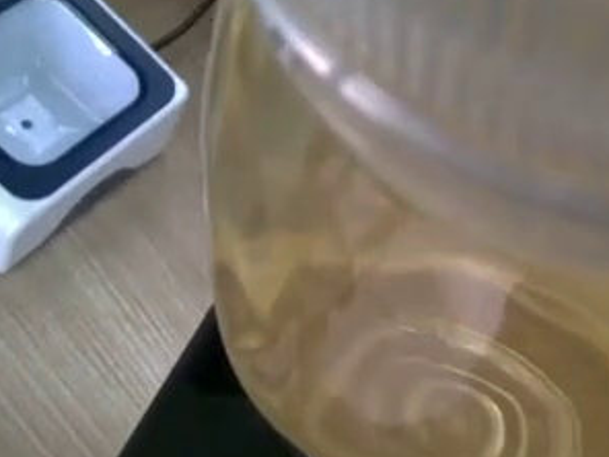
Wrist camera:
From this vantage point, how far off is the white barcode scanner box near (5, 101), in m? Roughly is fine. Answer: 0.33 metres
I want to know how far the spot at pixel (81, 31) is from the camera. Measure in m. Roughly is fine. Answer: 0.35 metres
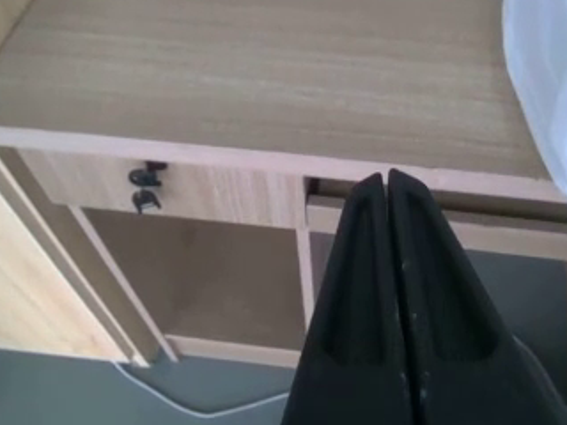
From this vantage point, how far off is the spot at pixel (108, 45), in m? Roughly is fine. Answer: 0.55 metres
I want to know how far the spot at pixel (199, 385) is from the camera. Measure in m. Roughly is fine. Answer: 1.05 metres
